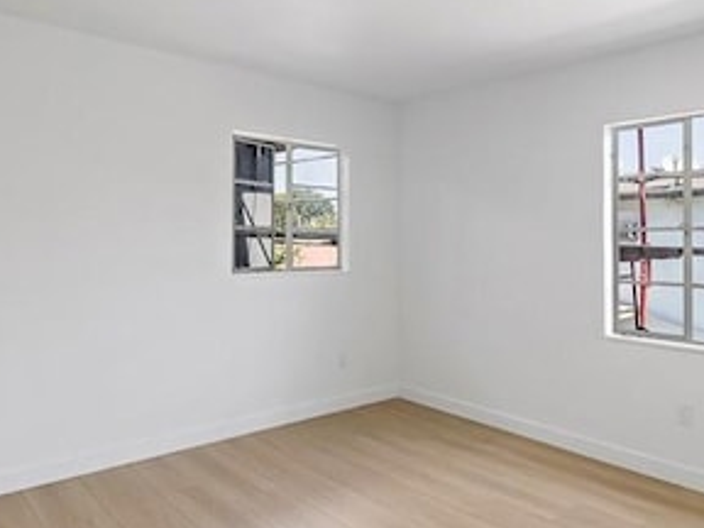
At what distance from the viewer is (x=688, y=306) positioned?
3.14 m

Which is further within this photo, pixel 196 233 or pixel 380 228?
pixel 380 228

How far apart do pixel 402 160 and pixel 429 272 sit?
1022 mm

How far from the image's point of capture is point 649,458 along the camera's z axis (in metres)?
3.22

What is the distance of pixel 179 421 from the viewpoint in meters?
4.15

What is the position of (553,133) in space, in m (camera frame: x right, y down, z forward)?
(1.39, -0.89, 3.74)

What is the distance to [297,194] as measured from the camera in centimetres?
469

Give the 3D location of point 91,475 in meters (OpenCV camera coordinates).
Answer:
(-1.41, 1.19, 3.81)

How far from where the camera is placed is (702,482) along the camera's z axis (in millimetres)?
2942

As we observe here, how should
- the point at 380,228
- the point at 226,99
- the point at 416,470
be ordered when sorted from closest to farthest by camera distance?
the point at 416,470, the point at 226,99, the point at 380,228

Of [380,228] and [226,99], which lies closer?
[226,99]

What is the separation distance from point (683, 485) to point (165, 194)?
358 cm

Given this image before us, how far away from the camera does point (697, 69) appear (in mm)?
2904

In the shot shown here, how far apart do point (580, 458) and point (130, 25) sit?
12.1 ft

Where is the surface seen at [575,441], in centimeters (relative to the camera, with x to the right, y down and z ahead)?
(148, 115, 365)

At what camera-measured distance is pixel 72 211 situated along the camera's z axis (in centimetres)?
377

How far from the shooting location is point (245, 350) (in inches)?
173

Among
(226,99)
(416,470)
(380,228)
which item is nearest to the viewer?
(416,470)

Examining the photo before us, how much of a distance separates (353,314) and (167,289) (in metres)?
1.45

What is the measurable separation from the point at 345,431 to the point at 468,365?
1014mm

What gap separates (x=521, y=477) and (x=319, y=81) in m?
3.11

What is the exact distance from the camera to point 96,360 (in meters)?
3.88
